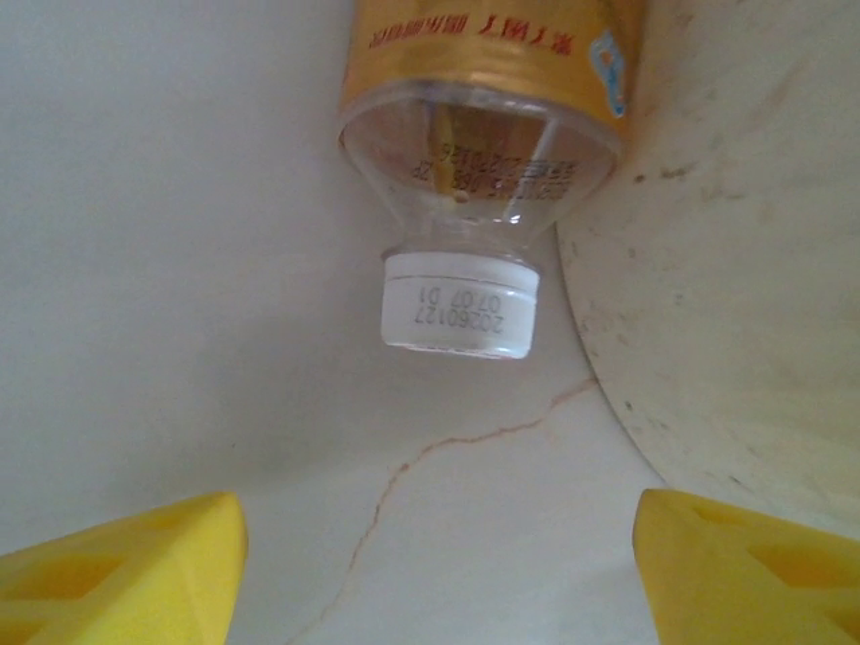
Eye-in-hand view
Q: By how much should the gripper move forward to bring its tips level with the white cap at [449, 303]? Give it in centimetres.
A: 1.6 centimetres
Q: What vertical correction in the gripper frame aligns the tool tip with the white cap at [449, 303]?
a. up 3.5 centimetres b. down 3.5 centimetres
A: a
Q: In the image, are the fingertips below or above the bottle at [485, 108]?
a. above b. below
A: b
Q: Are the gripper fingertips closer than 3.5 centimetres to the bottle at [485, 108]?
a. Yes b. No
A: b
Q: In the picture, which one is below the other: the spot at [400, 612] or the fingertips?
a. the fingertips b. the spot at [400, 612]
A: b
